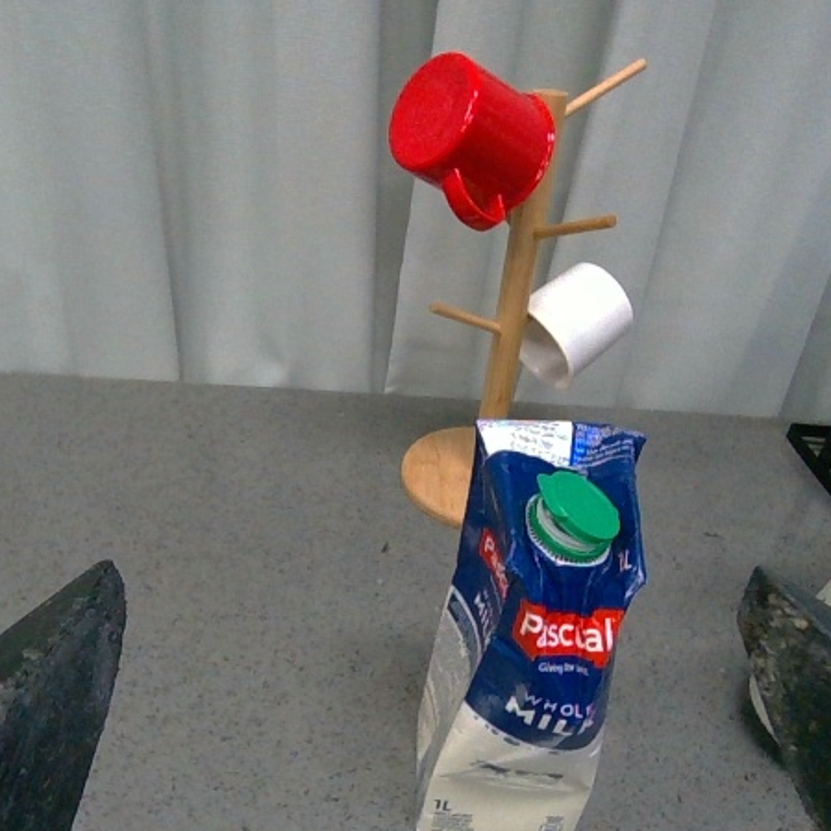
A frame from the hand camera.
> Gripper aimed at the red mug, within 2 centimeters?
[a] Yes
[b] No
[b]
> Please find the distance between the cup at pixel <578, 313> and the gripper's fingertips.
[a] 44.8 centimeters
[b] 86.5 centimeters
[a]
> Along the line the hand is pointing, how far ahead of the fingertips does the red mug lie?
[a] 15.8 centimeters
[b] 50.0 centimeters
[c] 34.1 centimeters
[d] 23.2 centimeters
[c]
